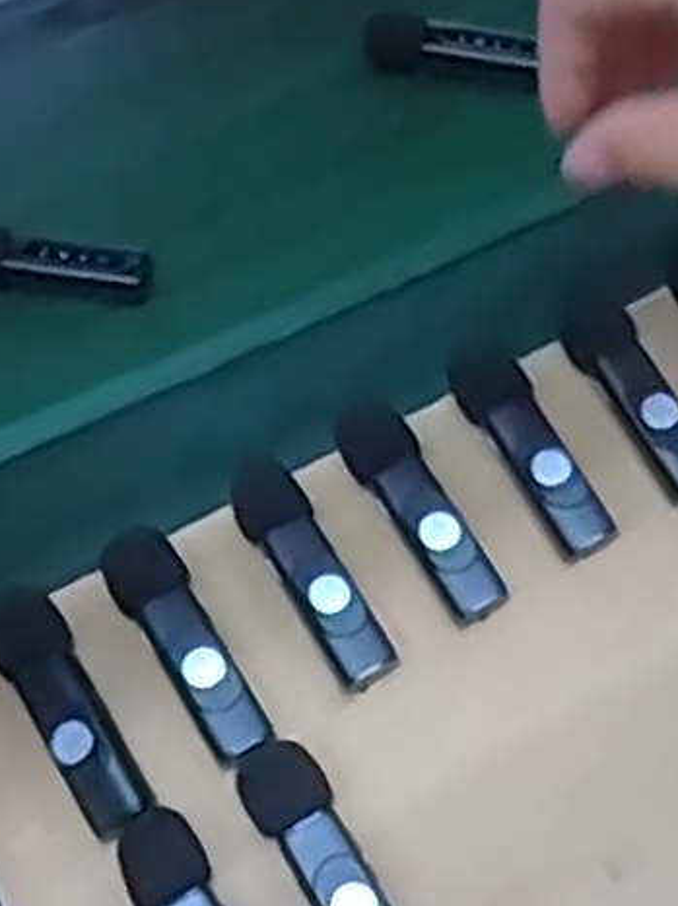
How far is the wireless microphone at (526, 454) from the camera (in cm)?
35.4
